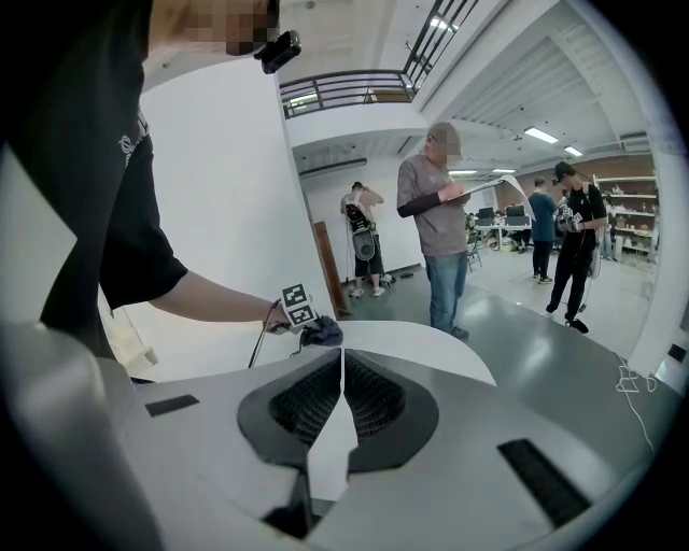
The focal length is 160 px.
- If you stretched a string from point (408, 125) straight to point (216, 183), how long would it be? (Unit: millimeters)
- Approximately 2573 millimeters
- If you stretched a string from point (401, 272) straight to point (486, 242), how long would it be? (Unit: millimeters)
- Approximately 2945 millimeters
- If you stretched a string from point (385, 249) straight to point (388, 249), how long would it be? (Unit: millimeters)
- Approximately 45 millimeters
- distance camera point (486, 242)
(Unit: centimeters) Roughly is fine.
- Approximately 367 centimeters
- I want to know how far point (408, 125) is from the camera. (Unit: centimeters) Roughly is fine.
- Approximately 176 centimeters
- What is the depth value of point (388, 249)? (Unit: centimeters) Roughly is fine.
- Approximately 326 centimeters
